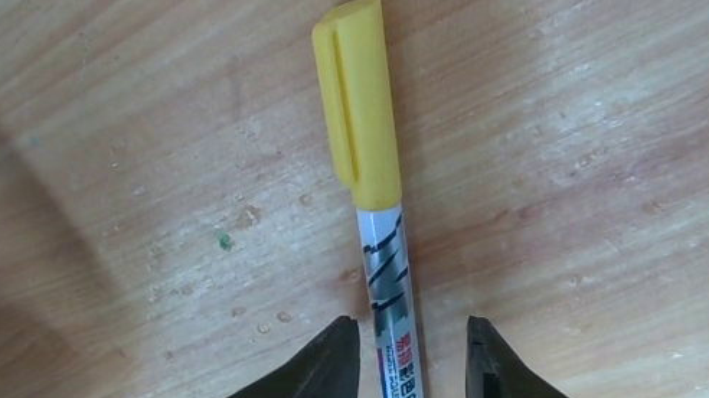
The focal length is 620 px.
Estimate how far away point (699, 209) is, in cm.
13.9
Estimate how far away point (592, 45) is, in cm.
12.5
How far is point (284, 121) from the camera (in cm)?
13.4
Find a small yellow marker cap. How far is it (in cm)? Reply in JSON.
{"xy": [346, 36], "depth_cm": 11.6}
